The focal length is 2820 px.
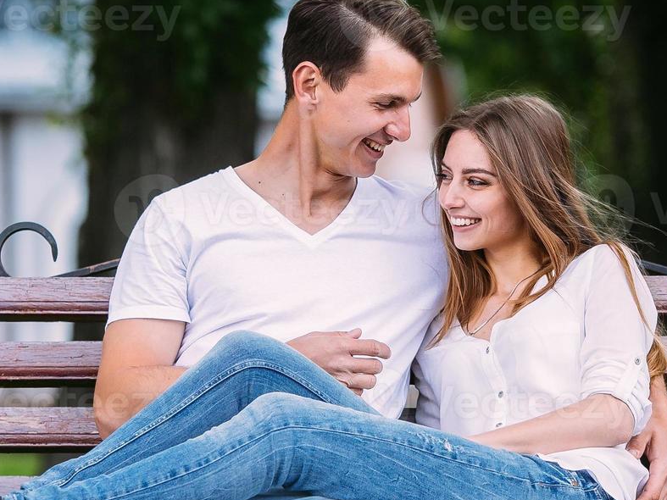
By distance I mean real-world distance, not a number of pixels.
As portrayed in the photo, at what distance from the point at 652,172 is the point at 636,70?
0.73 metres

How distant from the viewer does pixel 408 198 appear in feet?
22.0

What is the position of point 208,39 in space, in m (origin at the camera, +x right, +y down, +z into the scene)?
(-0.51, -0.87, 11.66)

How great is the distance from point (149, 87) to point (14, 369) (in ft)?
19.4

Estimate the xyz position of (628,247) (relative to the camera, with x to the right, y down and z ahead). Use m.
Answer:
(0.66, 0.00, 6.31)

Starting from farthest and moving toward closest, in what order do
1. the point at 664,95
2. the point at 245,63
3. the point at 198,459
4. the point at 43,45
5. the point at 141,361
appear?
1. the point at 43,45
2. the point at 664,95
3. the point at 245,63
4. the point at 141,361
5. the point at 198,459

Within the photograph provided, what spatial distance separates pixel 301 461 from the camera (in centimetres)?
516

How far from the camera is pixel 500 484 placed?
17.3ft

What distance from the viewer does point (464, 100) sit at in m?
6.67

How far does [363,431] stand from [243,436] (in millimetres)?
234

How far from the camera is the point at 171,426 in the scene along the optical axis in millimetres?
5410

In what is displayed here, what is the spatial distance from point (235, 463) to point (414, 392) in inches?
79.7

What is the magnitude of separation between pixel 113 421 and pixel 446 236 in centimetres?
99

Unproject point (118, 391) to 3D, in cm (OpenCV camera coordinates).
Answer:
(-45, 30, 591)

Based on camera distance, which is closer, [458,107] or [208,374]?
[208,374]

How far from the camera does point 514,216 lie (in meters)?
6.32

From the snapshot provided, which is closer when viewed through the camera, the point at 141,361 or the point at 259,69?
the point at 141,361

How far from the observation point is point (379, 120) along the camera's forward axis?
6476 mm

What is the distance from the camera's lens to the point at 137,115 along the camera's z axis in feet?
40.3

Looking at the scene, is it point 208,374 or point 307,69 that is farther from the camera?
point 307,69

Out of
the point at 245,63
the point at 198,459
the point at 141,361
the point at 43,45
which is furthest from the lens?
the point at 43,45

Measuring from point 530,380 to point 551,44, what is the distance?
1821 centimetres

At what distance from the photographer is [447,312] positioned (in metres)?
6.33
